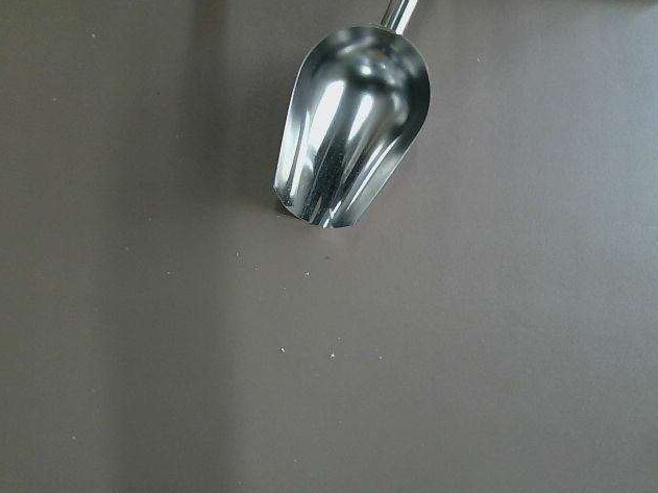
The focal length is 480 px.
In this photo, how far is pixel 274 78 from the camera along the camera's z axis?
14.85 inches

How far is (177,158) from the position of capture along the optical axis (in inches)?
14.66

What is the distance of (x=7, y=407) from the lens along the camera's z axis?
14.36 inches

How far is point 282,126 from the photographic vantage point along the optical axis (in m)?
0.38

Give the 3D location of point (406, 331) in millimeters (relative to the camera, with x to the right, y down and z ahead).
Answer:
(61, 68, 384)

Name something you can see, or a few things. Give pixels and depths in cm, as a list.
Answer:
- metal scoop (347, 130): 35.8 cm

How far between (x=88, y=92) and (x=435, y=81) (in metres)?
0.27

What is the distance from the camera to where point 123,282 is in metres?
0.37

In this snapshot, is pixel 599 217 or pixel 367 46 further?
pixel 599 217

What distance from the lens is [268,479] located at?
37.8 cm

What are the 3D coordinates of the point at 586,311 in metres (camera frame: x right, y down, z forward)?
(0.210, 0.053, 0.394)

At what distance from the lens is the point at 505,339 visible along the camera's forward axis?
1.277 ft

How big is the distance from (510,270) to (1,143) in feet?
1.34

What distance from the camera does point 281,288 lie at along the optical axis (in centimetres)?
37.8

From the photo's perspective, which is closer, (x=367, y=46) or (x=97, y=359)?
(x=367, y=46)

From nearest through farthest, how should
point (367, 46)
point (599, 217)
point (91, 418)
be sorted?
point (367, 46) → point (91, 418) → point (599, 217)

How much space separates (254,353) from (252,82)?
0.21 m

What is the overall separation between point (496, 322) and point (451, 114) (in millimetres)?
172
